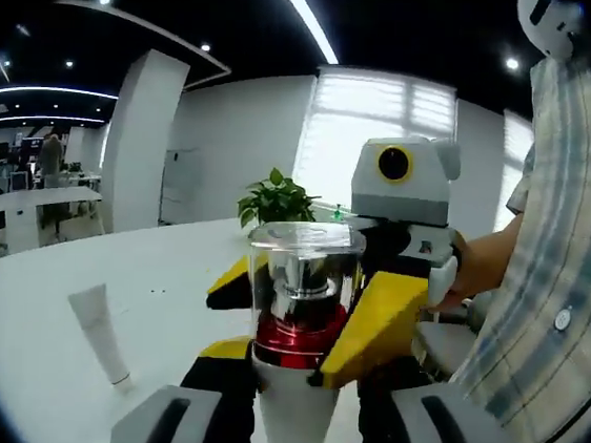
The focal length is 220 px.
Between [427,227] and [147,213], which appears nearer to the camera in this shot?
[427,227]

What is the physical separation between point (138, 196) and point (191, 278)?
229.1 centimetres

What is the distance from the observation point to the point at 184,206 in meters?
3.100

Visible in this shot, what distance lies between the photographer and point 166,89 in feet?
6.641

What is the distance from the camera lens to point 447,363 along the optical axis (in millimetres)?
677

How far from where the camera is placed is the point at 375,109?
2.152 metres

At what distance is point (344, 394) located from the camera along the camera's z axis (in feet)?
0.965

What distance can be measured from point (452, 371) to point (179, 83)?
359.8 cm

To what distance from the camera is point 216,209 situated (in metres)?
2.913

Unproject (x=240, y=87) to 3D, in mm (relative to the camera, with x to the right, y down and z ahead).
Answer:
(-796, -1919, 2689)

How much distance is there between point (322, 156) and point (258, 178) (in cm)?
82.0

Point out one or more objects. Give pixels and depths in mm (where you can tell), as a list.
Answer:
- white tube (98, 332)
- plaid shirt (561, 285)
- small green plant (276, 195): 975 mm
- bottle (299, 285): 70 mm
- white table (83, 275)

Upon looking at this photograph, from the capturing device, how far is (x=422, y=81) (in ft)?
6.307

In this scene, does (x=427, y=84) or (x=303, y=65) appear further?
(x=303, y=65)

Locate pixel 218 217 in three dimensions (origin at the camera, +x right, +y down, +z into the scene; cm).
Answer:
(-105.5, -5.8, 291.4)

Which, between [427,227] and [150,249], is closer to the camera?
[427,227]

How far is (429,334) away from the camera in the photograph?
919 mm

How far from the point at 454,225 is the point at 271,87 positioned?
275.3 cm
